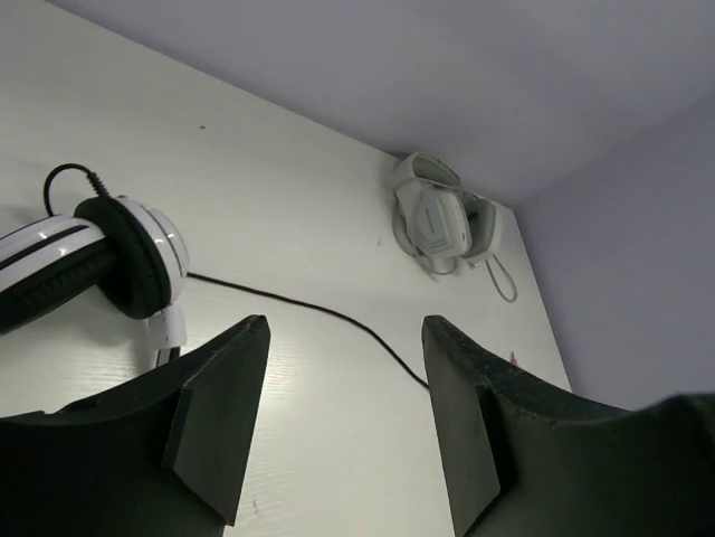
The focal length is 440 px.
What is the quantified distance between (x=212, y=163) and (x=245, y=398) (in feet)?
1.458

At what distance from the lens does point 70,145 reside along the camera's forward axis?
1.339 ft

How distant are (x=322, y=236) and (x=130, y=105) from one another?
26.2 centimetres

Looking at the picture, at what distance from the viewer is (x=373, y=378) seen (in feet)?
1.744

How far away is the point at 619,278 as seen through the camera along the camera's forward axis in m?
0.823

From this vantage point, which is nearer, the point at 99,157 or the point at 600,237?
the point at 99,157

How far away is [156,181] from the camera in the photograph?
0.452 meters

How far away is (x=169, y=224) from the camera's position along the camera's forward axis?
0.341 m

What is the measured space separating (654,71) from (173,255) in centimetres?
76.8

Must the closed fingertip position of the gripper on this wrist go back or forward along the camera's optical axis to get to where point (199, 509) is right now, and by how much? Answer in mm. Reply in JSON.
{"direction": "back", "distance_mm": 62}

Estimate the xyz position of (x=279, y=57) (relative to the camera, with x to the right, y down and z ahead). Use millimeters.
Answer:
(-105, -281, 563)

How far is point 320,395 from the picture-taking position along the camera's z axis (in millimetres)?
473

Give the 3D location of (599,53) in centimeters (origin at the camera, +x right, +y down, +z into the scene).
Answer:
(35.1, -32.6, 63.6)

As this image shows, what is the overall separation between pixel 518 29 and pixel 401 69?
0.533 feet

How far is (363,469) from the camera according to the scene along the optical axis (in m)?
0.471

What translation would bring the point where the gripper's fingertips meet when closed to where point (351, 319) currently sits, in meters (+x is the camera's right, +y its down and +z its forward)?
(-0.006, 0.039, 0.396)

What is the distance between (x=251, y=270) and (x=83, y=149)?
19.8 cm

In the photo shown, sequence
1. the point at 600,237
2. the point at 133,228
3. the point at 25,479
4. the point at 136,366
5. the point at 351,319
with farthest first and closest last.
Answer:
the point at 600,237, the point at 351,319, the point at 136,366, the point at 133,228, the point at 25,479

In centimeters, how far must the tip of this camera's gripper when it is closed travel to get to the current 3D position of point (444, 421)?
5.0

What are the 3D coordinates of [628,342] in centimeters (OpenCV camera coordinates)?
(49.2, 12.5, 79.6)

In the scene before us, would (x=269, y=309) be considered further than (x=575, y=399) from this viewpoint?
Yes

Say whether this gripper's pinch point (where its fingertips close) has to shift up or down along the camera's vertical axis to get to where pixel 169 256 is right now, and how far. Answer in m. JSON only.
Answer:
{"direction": "up", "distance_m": 0.030}

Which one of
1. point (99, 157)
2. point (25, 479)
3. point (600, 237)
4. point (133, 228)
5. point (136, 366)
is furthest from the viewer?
point (600, 237)

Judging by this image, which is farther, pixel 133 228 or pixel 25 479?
pixel 133 228

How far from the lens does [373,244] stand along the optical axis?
63.7 cm

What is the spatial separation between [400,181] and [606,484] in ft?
2.184

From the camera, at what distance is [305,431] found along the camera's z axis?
0.444 meters
